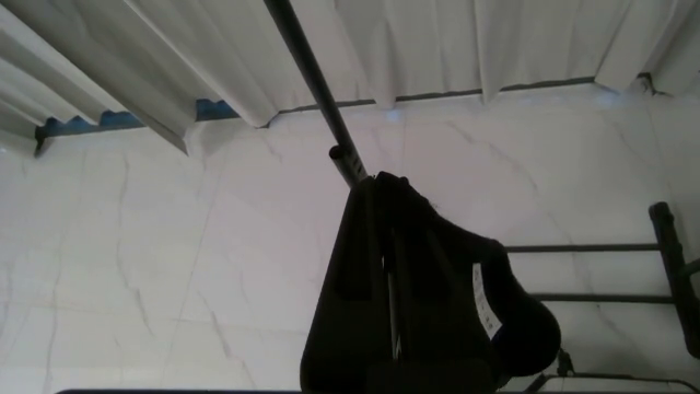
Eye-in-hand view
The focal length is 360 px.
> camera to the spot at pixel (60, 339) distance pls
About 1396 mm
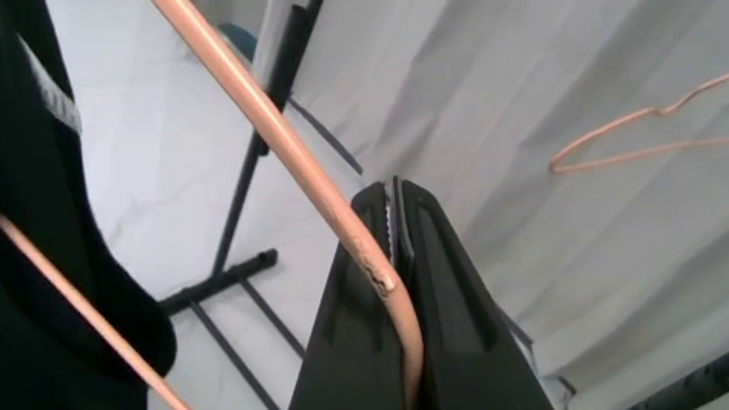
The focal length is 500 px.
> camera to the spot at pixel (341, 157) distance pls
About 1783 mm
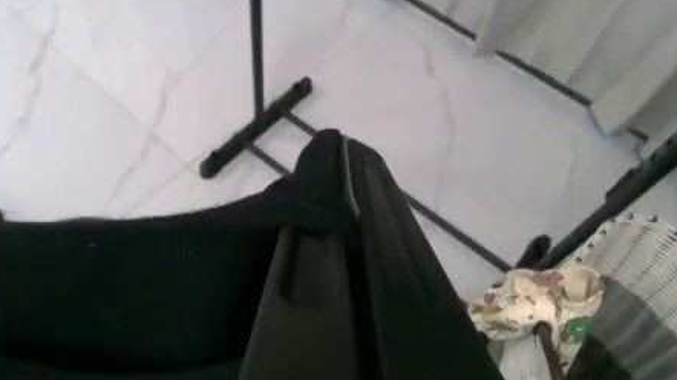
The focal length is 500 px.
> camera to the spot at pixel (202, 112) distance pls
About 1300 mm
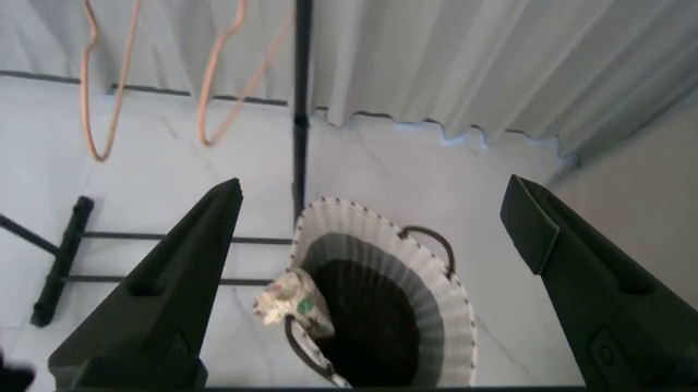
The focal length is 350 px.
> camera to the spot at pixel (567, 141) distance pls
About 1541 mm
